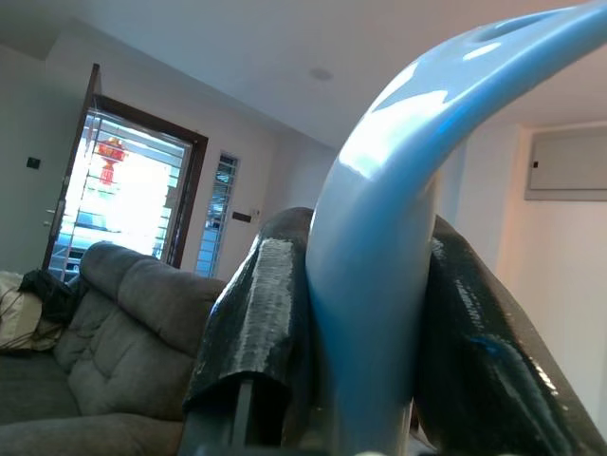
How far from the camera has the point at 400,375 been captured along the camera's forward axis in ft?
0.218

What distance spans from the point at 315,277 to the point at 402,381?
0.080 feet

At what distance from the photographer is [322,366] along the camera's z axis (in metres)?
0.066

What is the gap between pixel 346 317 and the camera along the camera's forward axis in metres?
0.062

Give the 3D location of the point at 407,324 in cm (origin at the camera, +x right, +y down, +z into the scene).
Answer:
(1.7, 1.7, 6.3)

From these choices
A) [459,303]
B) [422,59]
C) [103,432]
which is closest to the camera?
[459,303]

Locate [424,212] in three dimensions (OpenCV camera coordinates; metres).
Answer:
(0.019, -0.002, 0.059)

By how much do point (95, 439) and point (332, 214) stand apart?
102.6 centimetres

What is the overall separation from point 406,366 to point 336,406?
1.4 cm

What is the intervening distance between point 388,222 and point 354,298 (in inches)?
0.53

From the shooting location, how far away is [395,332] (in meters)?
0.063

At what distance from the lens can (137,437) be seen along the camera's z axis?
0.873 meters

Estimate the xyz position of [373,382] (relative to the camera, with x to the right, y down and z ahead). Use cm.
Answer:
(1.2, 2.7, 6.6)

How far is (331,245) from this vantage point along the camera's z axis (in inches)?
2.43

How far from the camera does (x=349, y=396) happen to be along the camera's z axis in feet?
0.220

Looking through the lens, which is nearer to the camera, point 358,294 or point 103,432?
point 358,294

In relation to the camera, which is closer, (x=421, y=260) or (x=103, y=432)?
(x=421, y=260)

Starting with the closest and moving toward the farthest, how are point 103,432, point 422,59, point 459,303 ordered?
point 459,303
point 422,59
point 103,432

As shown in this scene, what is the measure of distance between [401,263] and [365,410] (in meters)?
0.028

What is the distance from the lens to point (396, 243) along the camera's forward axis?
0.192 ft

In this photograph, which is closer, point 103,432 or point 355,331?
point 355,331

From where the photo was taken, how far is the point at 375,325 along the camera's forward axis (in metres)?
0.062
